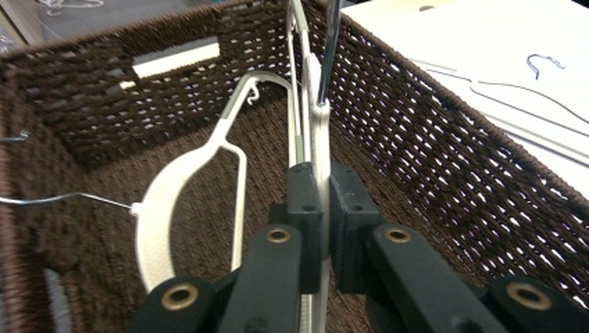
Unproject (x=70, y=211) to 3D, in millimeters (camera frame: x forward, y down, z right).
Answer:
(216, 33, -163)

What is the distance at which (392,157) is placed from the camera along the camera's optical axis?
28.0 centimetres

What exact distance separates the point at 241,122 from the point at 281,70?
7.6 centimetres

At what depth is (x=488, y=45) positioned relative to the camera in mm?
464

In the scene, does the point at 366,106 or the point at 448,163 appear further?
the point at 366,106

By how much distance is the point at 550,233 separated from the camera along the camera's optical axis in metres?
0.184

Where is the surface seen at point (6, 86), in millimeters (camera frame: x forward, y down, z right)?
(211, -56, -203)

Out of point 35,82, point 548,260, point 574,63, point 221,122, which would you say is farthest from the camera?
point 574,63

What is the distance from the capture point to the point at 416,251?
6.5 centimetres

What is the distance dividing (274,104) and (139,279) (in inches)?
8.67

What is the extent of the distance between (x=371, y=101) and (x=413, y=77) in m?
0.055

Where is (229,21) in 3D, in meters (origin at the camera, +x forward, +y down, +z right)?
(0.275, -0.133, -0.060)

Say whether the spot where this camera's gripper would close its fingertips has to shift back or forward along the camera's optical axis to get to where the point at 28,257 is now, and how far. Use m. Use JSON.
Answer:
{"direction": "forward", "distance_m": 0.033}

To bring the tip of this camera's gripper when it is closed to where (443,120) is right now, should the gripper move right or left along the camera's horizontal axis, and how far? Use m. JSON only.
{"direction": "right", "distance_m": 0.099}

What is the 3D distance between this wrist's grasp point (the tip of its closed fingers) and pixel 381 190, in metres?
0.186

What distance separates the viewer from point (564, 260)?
18.3cm

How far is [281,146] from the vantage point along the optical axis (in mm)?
316

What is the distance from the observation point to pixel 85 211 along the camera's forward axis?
24.5cm

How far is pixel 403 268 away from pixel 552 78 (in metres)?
0.514

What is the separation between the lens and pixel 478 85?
402mm

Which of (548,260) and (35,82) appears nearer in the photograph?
(548,260)

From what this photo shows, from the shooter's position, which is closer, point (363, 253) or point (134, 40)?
point (363, 253)

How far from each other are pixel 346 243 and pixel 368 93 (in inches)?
8.69

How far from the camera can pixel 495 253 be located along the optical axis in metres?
0.224

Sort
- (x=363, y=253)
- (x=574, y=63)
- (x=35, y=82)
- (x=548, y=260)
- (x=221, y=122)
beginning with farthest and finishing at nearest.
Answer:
1. (x=574, y=63)
2. (x=221, y=122)
3. (x=35, y=82)
4. (x=548, y=260)
5. (x=363, y=253)

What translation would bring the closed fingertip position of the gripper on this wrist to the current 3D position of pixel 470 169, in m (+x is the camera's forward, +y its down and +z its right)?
(0.102, -0.005, 0.117)

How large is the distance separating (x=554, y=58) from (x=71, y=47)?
1.983ft
